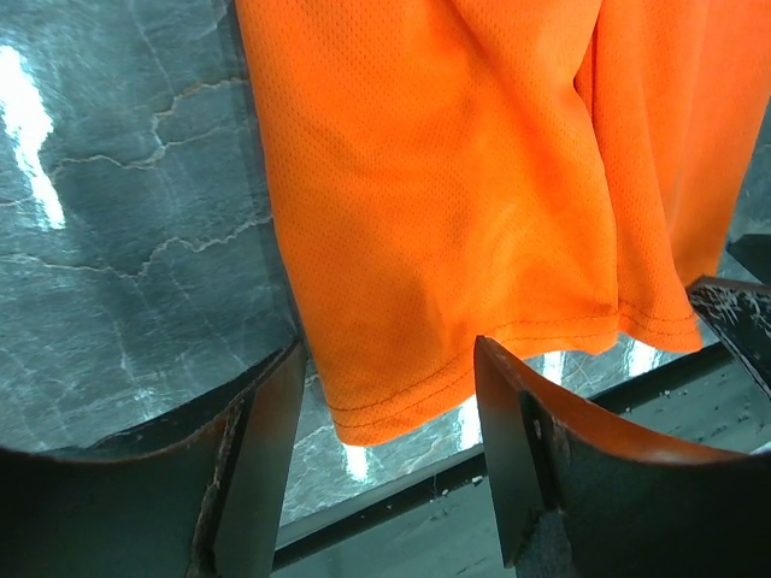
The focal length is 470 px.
Forward gap along the gripper's axis between gripper tips and the orange cloth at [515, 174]? approximately 46 mm
From the wrist camera, does the orange cloth show up left or right of the gripper? right
